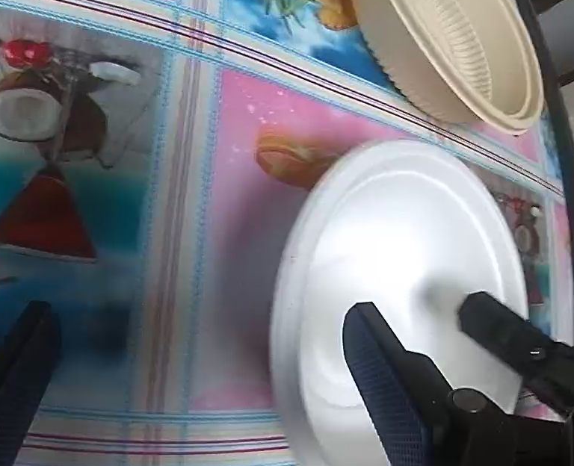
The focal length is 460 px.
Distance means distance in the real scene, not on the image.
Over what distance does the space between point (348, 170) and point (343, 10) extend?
0.418 feet

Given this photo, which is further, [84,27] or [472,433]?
[84,27]

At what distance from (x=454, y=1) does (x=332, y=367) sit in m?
0.23

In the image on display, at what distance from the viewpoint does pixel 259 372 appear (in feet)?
0.51

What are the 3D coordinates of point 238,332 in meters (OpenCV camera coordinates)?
(-0.016, 0.034, 0.154)

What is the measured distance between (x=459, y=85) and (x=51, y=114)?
6.40 inches

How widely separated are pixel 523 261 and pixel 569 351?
14.4 cm

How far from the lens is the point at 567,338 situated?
31.0cm

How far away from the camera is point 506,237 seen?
0.18 metres

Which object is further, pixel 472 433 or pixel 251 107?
pixel 251 107

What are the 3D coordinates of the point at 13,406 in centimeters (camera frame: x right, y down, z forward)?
(-5.3, 3.7, 7.6)

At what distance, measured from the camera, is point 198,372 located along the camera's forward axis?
144mm

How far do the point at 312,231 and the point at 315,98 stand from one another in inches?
3.50

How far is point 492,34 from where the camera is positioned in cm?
25.8

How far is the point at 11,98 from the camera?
121 mm

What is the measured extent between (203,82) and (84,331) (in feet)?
0.32

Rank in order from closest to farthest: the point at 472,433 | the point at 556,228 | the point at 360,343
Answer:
the point at 472,433 < the point at 360,343 < the point at 556,228

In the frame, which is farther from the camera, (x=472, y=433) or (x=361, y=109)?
(x=361, y=109)

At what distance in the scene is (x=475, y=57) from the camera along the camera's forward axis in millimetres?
264

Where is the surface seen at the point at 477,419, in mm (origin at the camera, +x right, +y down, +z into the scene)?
(37, 35, 76)

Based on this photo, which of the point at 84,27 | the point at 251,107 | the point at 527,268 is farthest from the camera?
the point at 527,268

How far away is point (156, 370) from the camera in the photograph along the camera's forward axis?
0.447 feet

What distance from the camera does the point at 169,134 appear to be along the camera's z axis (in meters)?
0.15
